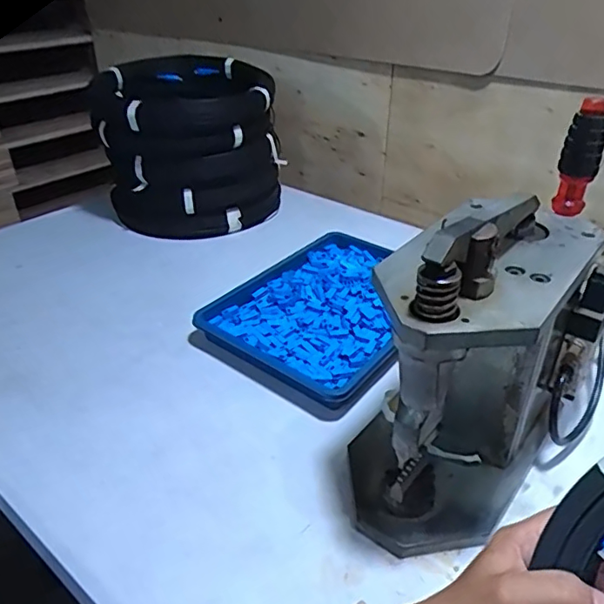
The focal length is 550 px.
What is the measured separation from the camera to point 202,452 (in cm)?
57.5

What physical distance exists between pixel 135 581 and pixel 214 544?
7.0 centimetres

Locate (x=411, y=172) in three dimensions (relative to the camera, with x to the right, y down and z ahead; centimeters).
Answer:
(21.2, -25.1, 106.8)

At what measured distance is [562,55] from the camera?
0.847m

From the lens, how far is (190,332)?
72.0 centimetres

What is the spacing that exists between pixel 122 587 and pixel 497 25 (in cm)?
88.5

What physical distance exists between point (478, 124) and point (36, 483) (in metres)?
0.843

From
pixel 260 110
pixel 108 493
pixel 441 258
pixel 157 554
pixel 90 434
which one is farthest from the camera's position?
pixel 260 110

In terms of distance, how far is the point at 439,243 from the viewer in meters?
0.363

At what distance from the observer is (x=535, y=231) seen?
0.496 m

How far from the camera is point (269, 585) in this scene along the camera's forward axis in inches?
17.72

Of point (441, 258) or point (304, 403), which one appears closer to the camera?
point (441, 258)

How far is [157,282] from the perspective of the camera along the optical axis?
2.689 feet

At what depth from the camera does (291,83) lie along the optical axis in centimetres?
109.7

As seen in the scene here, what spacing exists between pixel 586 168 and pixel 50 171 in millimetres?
1357

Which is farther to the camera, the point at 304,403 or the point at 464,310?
the point at 304,403

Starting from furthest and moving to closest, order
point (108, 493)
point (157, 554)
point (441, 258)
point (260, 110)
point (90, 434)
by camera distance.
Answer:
point (260, 110)
point (90, 434)
point (108, 493)
point (157, 554)
point (441, 258)

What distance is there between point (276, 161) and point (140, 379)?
0.473 m

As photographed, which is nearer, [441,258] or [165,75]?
[441,258]

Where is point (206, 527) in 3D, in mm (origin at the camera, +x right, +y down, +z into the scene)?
(-86, 205, 498)

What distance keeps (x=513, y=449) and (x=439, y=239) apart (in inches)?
10.85

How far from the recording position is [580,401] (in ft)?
1.934

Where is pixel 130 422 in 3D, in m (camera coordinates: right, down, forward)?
(-0.185, 0.130, 0.595)
